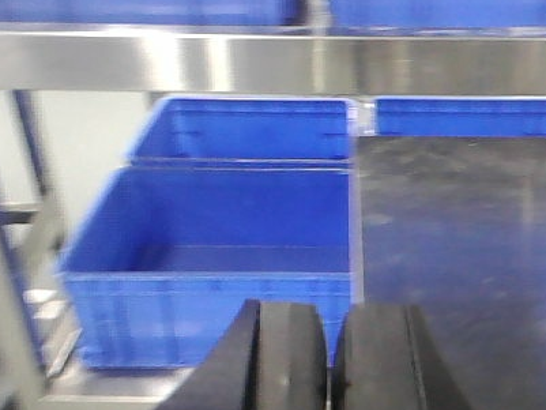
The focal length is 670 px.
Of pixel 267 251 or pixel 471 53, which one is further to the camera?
pixel 267 251

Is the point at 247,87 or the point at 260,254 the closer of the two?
the point at 247,87

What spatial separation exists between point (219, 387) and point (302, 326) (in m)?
0.023

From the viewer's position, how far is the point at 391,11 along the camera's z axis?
2.253ft

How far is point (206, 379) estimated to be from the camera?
0.092 metres

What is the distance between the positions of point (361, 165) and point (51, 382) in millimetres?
612

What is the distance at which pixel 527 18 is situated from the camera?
0.677 m

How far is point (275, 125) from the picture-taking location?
58.74 inches

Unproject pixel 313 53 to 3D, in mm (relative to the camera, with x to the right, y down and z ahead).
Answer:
(39, -146, 649)

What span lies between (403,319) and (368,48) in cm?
56.3

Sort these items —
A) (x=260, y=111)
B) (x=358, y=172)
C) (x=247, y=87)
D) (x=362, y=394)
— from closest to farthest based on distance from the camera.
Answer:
(x=362, y=394)
(x=358, y=172)
(x=247, y=87)
(x=260, y=111)

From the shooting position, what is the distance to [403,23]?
0.691 meters

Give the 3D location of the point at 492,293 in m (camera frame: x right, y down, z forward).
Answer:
(0.150, 0.061, 0.458)

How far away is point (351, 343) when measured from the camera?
10.1 centimetres

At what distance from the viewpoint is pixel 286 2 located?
0.693 m

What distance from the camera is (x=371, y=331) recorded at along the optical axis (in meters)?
0.105

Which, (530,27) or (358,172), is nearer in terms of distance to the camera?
(358,172)

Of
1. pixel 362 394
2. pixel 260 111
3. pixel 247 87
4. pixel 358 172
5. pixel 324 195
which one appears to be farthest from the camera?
pixel 260 111

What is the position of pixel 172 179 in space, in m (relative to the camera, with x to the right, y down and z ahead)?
(-0.178, -0.046, 1.203)

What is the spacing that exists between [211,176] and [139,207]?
0.482 ft

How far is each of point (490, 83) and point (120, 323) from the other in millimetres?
597

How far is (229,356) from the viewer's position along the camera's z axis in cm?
9.9

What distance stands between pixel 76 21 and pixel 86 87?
0.074 meters
